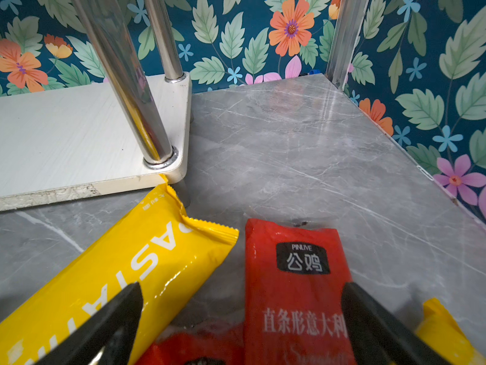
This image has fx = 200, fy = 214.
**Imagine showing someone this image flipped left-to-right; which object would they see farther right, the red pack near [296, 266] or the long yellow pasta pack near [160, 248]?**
the long yellow pasta pack

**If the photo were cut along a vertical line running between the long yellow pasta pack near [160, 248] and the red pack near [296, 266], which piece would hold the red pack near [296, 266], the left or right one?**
right

